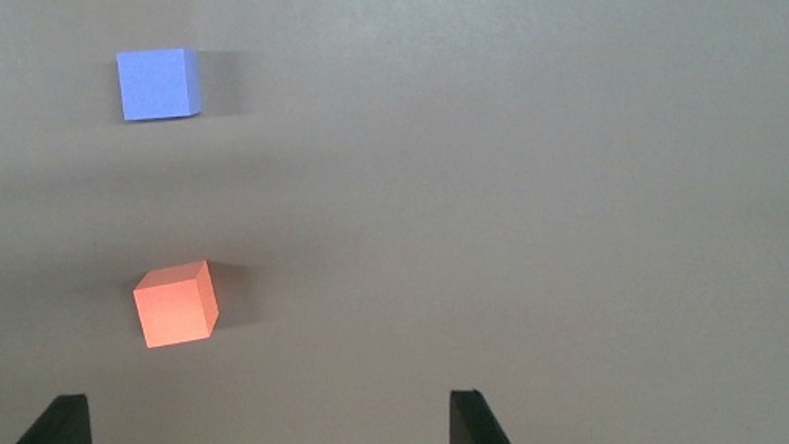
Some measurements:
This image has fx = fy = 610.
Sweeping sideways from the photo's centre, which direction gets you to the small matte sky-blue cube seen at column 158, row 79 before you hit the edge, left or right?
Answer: Left.
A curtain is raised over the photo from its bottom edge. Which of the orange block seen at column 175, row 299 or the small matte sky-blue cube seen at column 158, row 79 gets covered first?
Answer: The orange block.
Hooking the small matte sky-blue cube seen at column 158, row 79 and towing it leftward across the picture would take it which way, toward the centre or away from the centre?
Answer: Away from the centre.
